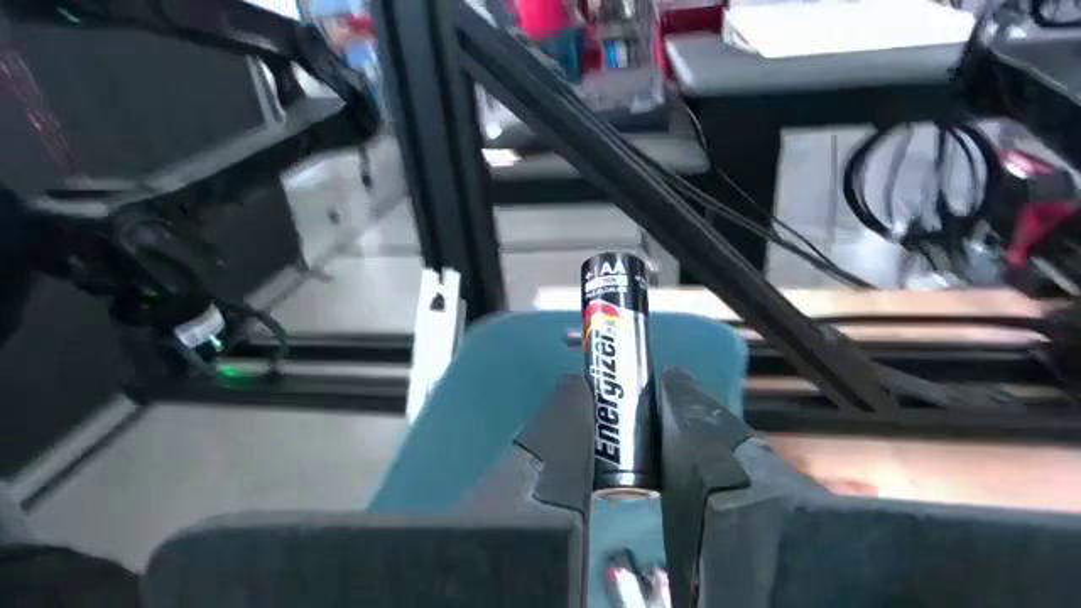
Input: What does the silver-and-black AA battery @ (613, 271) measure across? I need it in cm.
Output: ~1.2 centimeters
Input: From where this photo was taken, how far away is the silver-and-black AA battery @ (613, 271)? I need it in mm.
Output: ~118 millimeters
